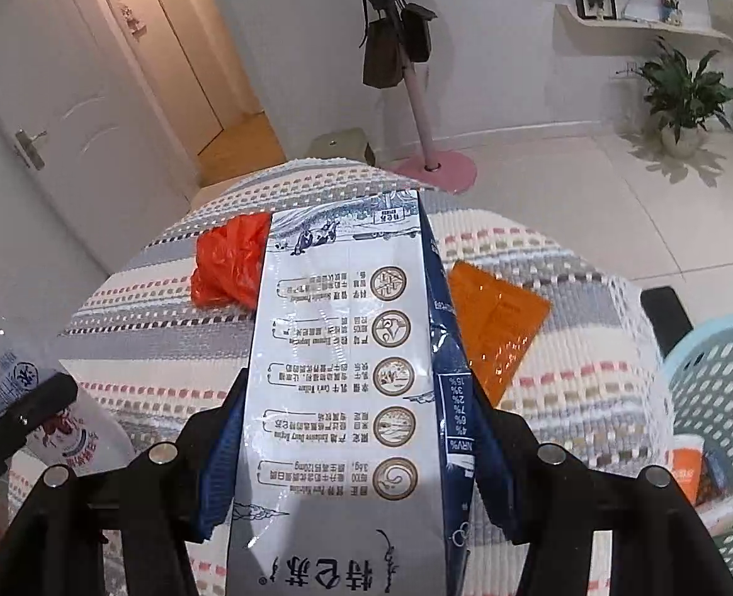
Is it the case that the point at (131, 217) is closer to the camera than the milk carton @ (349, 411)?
No.
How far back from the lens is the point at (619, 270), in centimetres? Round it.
I'd estimate 105 cm.
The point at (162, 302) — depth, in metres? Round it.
Looks like 0.35 m.
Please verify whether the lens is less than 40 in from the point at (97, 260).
No.
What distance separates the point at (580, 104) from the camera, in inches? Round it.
Close to 56 in.
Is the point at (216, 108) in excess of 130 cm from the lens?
Yes.
